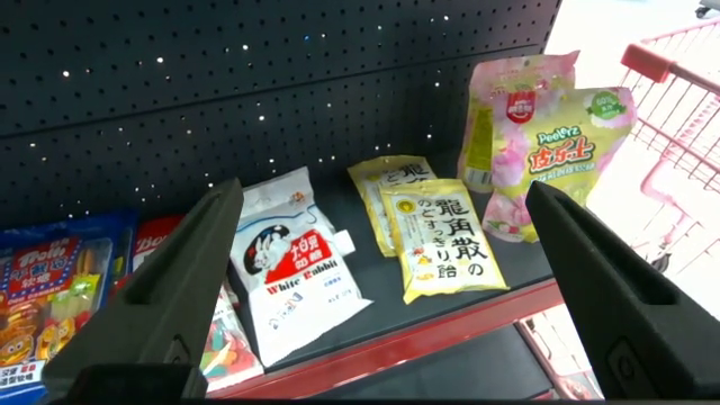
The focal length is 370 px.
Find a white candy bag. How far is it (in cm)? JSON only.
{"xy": [304, 293], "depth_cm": 43.4}
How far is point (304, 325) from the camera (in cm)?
42.2
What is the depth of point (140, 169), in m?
0.507
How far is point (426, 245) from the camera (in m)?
0.483
